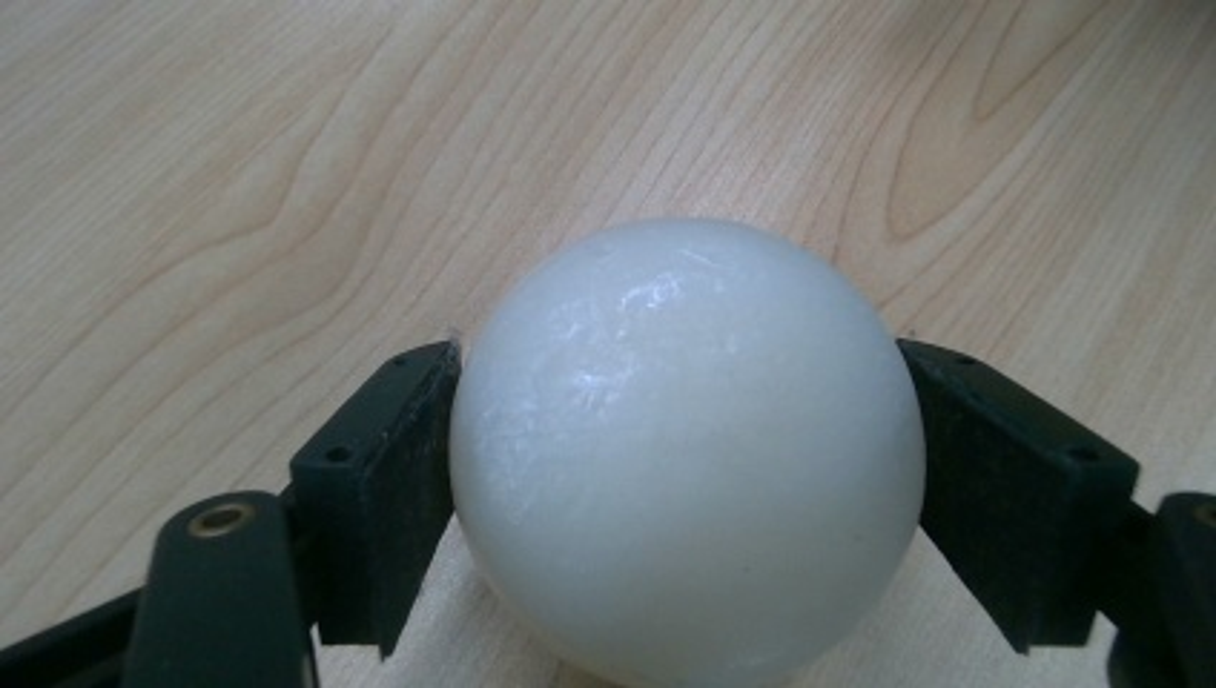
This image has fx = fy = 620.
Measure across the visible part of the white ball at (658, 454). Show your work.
True size ≈ 6.0 cm
Endpoints: (451, 454), (922, 454)
Size in the image = 922 - 451 = 471 px
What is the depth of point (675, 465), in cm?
7.0
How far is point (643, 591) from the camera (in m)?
0.069
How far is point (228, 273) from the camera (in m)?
0.139
